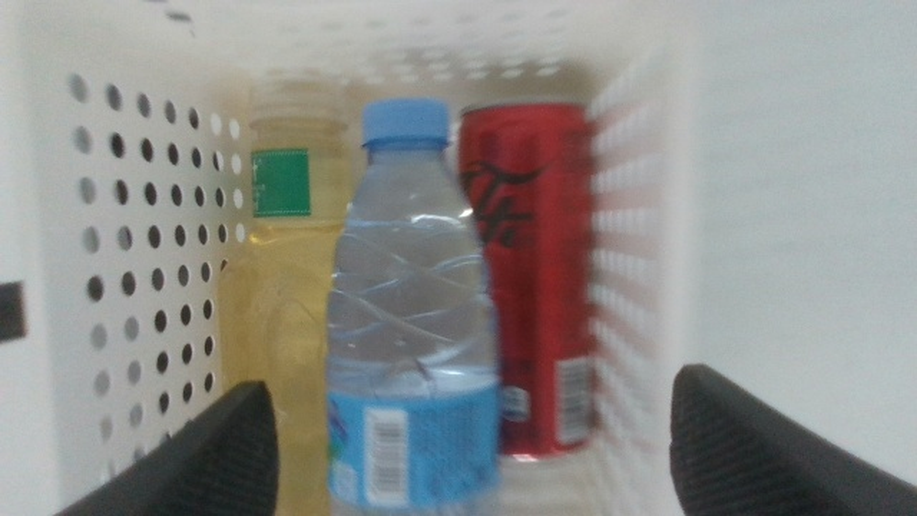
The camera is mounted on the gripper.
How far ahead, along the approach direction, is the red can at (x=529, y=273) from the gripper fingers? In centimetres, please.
About 13.4 cm along the axis.
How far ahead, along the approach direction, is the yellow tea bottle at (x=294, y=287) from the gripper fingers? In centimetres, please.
About 15.2 cm along the axis.
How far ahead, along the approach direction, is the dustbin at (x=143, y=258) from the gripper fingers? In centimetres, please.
About 11.9 cm along the axis.
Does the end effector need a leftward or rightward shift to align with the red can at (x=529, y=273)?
That's right.
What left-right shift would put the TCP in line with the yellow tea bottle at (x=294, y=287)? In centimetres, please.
From here, 7.3 cm to the left.
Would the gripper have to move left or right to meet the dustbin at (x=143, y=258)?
For the dustbin at (x=143, y=258), it's left.
